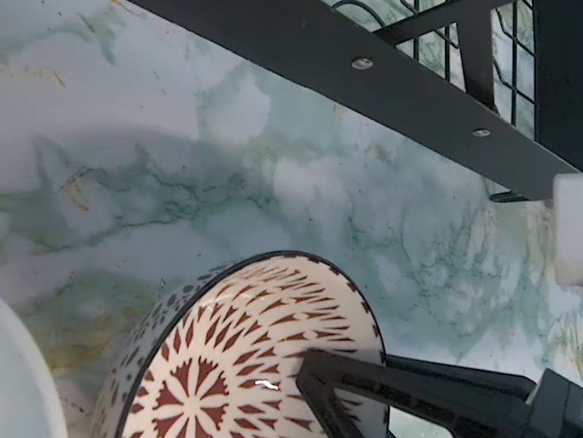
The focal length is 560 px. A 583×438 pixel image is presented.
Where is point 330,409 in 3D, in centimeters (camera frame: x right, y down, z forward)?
(1.4, 6.6, 21.1)

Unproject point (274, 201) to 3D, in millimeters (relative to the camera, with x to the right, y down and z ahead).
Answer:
(-9, -8, 269)

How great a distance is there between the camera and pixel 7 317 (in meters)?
0.124

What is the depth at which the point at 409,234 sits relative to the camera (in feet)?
1.149

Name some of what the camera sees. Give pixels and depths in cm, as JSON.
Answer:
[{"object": "dish rack", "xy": [246, 2], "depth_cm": 18.6}]

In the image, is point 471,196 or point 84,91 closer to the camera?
point 84,91

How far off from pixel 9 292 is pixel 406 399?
0.138 m

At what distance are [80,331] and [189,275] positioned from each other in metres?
0.051

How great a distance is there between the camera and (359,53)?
218 mm

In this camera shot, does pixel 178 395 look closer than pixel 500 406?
No

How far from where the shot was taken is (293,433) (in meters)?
0.226

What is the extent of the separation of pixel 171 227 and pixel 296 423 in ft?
0.293

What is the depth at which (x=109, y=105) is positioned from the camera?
0.683 ft

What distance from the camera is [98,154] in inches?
8.01

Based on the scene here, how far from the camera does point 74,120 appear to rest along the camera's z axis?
0.198 m

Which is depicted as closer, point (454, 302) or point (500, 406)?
point (500, 406)

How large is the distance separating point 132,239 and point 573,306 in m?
0.458

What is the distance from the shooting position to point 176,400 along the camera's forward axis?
0.206 meters
